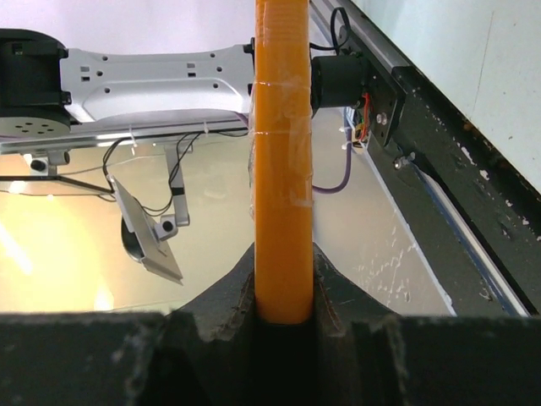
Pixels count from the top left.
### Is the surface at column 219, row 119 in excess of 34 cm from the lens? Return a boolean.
True

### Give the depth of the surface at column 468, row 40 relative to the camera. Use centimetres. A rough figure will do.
The depth is 27 cm.

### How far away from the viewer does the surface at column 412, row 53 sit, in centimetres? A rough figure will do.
The depth is 35 cm.

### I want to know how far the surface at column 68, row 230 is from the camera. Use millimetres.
Maybe 1405 mm.

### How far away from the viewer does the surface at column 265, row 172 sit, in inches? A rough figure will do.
4 in.

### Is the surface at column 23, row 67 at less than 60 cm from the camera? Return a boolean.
True

